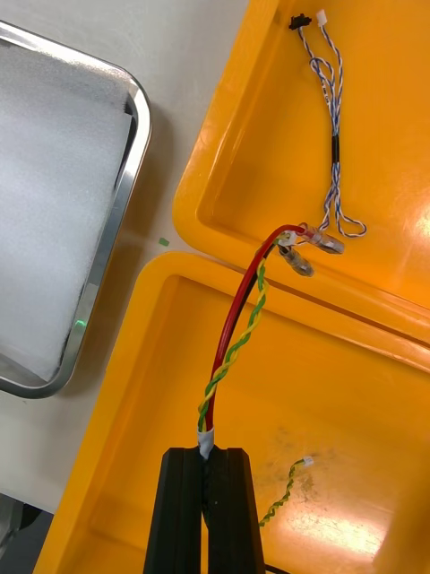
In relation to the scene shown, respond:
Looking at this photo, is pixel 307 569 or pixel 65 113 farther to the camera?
pixel 307 569

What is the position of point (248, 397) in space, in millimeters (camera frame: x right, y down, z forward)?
(35, 94, 298)

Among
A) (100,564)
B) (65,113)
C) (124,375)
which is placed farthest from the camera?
(100,564)

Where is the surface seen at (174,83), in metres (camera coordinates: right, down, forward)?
(-0.025, -0.153, 0.264)

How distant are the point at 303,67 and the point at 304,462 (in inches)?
12.42

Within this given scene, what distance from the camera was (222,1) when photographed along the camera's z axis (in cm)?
25.3

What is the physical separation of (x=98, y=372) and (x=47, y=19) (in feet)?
0.916

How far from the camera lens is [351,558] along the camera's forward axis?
319 mm

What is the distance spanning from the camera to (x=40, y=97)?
10.35 inches

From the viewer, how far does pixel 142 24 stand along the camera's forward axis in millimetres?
259

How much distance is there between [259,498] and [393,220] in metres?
0.262

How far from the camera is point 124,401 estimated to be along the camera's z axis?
24.9cm

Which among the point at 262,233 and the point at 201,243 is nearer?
the point at 201,243

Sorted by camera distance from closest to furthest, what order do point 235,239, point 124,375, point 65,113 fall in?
point 235,239, point 124,375, point 65,113

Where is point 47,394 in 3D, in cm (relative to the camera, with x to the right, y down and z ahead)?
(-12.6, 8.5, 27.7)

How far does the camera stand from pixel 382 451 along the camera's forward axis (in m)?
0.300

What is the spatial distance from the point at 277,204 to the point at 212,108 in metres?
0.092

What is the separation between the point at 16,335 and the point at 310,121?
11.42 inches

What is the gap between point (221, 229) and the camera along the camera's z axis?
0.243 metres

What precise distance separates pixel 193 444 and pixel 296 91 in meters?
0.296

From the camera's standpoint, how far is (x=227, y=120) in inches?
8.07

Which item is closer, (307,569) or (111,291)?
(111,291)

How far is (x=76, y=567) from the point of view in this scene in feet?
0.972
